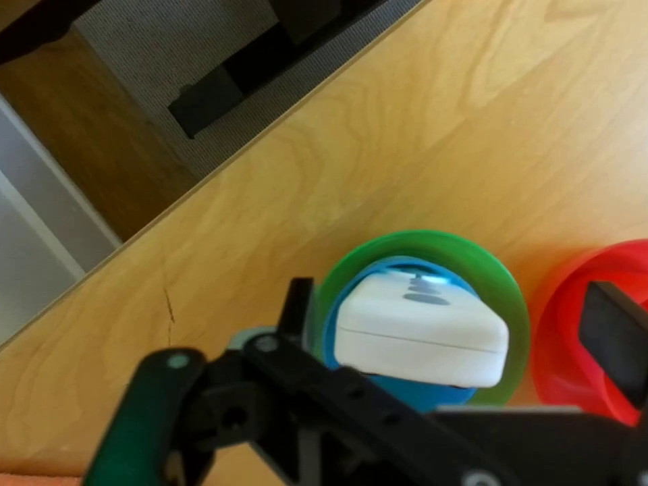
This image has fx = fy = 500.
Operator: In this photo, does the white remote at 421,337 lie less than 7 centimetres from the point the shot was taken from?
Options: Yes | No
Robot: No
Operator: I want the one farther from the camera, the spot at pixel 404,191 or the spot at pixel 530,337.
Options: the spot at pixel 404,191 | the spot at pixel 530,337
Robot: the spot at pixel 404,191
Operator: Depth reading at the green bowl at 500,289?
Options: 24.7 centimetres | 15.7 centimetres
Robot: 24.7 centimetres
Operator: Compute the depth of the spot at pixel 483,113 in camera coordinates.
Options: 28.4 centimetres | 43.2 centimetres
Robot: 28.4 centimetres
